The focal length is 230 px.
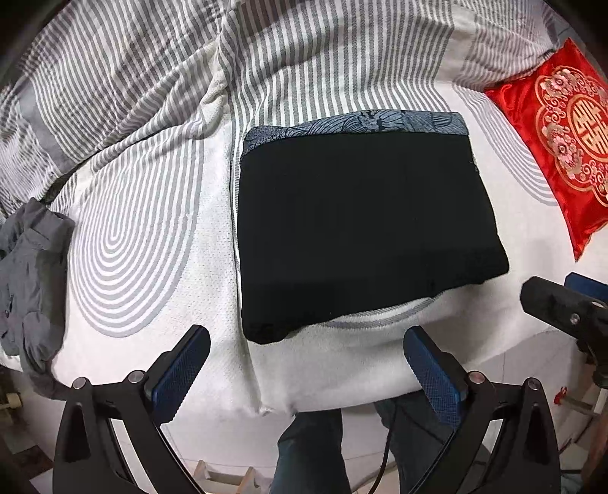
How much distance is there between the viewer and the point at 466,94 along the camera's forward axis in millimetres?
291

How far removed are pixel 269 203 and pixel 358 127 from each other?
119 mm

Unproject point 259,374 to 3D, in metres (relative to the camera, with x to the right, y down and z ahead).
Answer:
(-0.054, 0.143, 0.259)

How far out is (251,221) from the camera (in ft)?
0.697

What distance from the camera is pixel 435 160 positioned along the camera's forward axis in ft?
0.632

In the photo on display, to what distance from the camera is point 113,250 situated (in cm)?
27.2

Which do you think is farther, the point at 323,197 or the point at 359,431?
the point at 359,431

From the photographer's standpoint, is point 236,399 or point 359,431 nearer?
point 236,399

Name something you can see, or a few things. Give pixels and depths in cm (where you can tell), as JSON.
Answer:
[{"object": "crumpled grey garment", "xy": [30, 274]}, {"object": "bed", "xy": [524, 228]}, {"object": "black pants", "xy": [361, 228], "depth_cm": 19.6}, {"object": "blue-grey patterned waistband", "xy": [357, 124], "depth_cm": 20.1}, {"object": "grey-and-white striped blanket", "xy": [152, 76]}]

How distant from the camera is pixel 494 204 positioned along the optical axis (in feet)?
0.791

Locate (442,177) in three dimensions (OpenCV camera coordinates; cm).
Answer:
(13.7, -8.0, 19.0)

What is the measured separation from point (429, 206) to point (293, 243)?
0.130 metres

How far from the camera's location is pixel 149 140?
0.305 metres

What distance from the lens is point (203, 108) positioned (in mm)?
300

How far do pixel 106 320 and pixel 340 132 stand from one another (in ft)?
1.339

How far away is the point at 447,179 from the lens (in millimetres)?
190

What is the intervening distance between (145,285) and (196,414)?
0.202 m
